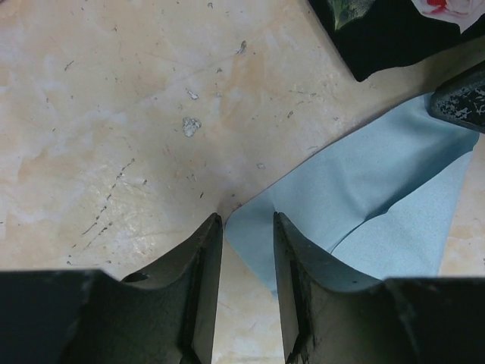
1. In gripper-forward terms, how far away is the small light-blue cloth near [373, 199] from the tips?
0.010 m
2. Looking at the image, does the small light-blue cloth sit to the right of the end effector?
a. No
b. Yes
b
